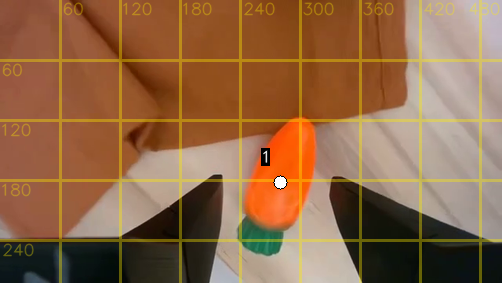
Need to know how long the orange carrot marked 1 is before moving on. 91 millimeters
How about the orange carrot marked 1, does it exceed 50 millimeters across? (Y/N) N
